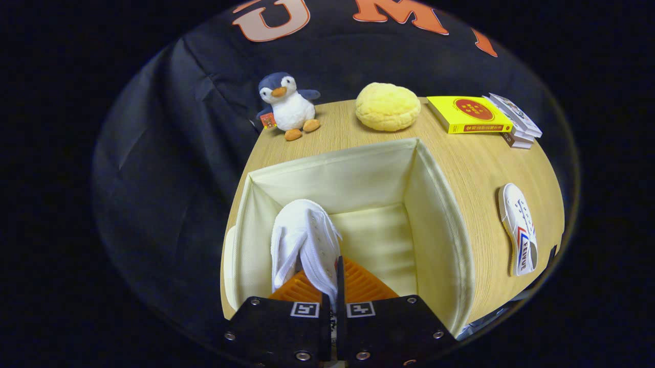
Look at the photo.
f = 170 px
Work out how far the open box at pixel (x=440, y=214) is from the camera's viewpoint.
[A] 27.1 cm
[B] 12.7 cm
B
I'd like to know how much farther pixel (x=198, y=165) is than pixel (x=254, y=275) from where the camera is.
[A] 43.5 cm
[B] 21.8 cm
A
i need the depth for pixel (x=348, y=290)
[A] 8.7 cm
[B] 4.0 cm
A
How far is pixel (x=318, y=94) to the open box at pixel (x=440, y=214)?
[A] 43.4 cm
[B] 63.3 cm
A
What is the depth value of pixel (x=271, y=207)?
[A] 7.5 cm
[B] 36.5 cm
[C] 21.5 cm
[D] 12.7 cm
C
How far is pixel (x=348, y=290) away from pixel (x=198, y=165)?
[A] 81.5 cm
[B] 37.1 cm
A
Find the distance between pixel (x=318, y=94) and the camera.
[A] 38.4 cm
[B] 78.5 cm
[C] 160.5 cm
A
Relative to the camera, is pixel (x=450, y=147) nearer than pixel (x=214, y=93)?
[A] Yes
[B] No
A
